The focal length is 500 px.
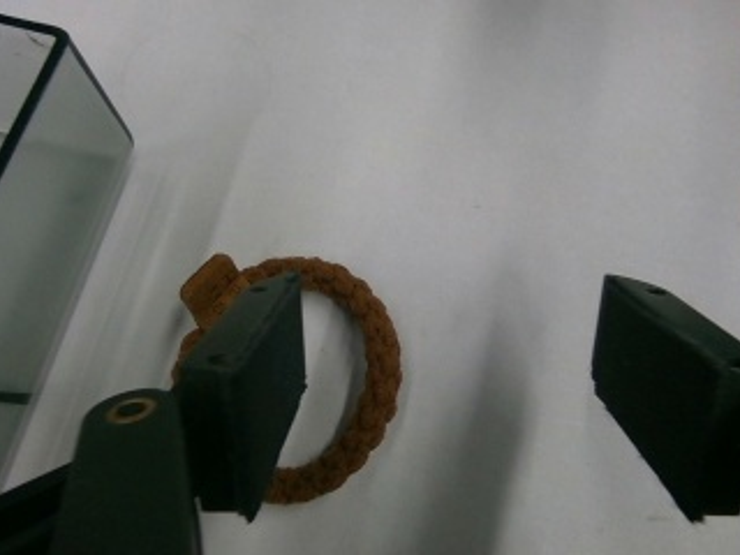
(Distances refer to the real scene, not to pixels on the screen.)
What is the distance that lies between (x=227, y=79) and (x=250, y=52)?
0.037ft

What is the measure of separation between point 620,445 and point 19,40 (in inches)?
5.96

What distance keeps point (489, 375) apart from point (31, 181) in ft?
0.334

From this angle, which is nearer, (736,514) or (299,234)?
(736,514)

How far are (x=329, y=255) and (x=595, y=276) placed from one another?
0.071m

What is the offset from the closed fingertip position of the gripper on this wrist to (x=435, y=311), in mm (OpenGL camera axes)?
(-1, -1, -14)

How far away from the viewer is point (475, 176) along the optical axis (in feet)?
0.454

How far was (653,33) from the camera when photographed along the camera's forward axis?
0.517 ft

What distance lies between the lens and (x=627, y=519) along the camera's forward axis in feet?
0.375

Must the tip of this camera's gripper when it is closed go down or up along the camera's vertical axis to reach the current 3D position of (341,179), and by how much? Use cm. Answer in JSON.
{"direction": "up", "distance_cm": 3.4}

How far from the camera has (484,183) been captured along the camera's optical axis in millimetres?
138

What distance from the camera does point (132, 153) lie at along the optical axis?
134 millimetres

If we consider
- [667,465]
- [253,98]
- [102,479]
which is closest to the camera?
[102,479]

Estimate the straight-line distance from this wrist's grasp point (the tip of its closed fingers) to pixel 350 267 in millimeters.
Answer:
30

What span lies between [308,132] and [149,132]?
0.041 meters

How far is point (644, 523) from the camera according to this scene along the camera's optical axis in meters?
0.114

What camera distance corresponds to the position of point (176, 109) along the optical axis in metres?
0.139

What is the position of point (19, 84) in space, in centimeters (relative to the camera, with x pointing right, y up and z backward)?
(-7.2, 4.0, -10.8)

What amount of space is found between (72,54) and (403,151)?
7.8 centimetres

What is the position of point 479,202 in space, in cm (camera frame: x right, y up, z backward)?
(3.0, 2.1, -13.6)

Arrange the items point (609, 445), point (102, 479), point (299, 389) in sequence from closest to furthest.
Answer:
point (102, 479) → point (299, 389) → point (609, 445)

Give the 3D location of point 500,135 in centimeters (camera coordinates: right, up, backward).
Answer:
(3.8, 4.1, -14.3)

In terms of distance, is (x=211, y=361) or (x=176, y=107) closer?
(x=211, y=361)

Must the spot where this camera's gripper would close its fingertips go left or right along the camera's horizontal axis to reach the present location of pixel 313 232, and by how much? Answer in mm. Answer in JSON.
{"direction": "left", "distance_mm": 32}

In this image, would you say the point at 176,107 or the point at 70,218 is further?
the point at 176,107

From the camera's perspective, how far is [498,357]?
0.124m

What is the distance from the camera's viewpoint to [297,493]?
10.6cm
